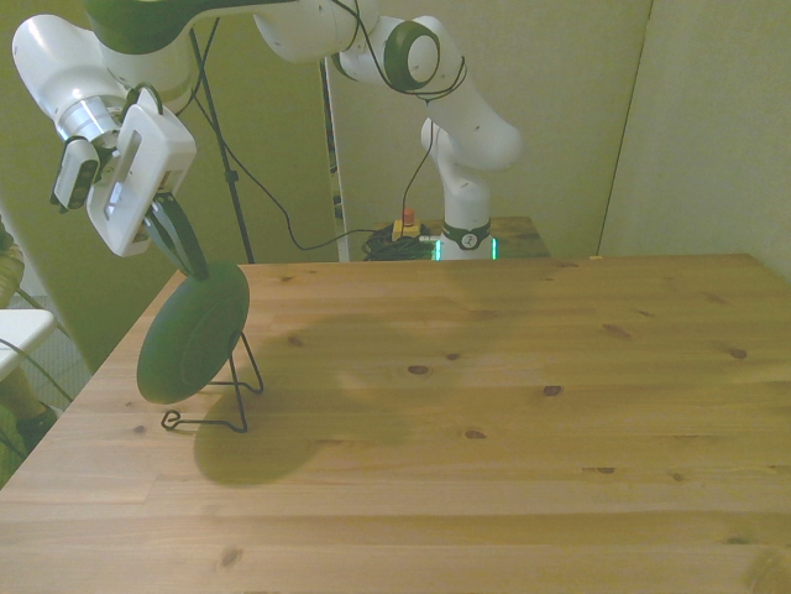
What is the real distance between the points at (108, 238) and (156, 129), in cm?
18.4
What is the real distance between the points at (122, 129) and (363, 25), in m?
0.417
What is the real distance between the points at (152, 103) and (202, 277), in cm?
18.5
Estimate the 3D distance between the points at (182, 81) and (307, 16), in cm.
19.4
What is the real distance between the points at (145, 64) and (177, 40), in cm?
4.6
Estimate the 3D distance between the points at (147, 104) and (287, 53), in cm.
27.5
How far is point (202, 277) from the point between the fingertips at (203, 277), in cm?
0.2
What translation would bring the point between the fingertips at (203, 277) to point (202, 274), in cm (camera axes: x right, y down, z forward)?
0.2, -0.4, -0.8
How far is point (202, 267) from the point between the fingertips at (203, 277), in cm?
1.2
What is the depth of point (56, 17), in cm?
54.2
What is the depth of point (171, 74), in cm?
56.4
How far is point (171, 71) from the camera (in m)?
0.559
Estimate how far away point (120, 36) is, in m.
0.493
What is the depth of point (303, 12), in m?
0.646
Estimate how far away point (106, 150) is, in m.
0.521
